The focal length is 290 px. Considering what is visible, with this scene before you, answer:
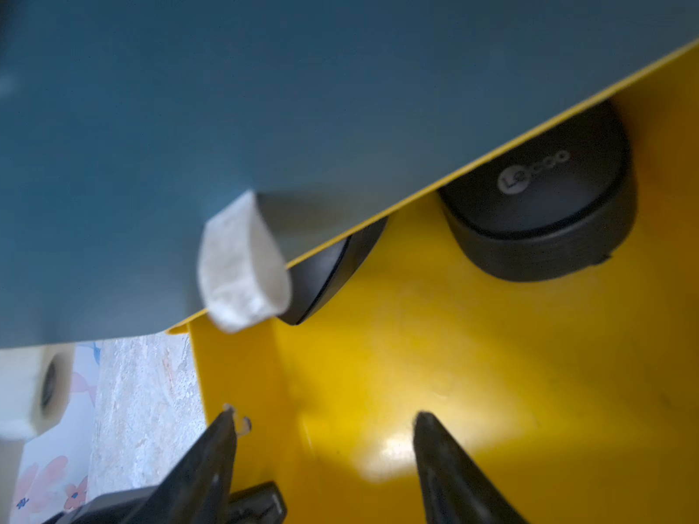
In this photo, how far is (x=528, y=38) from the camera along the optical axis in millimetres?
49

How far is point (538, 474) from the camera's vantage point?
5.18 inches

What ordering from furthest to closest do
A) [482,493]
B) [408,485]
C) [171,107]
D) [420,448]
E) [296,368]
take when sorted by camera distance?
[296,368] → [408,485] → [420,448] → [482,493] → [171,107]

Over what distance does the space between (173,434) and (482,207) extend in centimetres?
41.3

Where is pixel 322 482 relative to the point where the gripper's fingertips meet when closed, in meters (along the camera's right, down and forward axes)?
(-0.013, 0.073, 0.080)

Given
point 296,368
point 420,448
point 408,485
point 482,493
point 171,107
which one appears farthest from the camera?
point 296,368

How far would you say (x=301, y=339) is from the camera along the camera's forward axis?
0.189 meters

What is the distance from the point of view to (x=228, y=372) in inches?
6.12

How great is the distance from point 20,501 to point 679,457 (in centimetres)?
67.7

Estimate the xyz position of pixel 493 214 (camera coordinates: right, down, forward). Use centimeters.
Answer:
(5.3, -1.7, 11.2)

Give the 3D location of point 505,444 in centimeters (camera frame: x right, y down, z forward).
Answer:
(7.1, 7.8, 13.8)

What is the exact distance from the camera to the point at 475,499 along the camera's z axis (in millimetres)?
62

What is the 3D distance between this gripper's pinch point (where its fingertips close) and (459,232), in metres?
0.085

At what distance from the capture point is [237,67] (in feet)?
0.136

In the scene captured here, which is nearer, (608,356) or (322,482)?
(608,356)

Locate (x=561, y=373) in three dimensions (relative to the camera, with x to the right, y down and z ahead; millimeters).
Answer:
(91, 45, 132)

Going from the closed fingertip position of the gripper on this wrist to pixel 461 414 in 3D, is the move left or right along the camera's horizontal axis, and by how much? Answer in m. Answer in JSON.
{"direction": "right", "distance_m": 0.059}

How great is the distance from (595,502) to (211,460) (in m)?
0.149

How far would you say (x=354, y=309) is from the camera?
178 mm

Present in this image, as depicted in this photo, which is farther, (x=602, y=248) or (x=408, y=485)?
(x=408, y=485)

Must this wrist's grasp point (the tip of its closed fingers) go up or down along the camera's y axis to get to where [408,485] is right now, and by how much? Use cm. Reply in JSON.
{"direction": "down", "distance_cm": 5.9}

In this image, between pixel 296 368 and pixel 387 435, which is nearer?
pixel 387 435

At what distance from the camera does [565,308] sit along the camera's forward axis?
133 mm

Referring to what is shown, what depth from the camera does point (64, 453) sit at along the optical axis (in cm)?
41.4

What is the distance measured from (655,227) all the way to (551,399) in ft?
0.251

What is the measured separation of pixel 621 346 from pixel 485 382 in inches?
2.11

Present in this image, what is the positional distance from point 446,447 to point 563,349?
8.8 cm
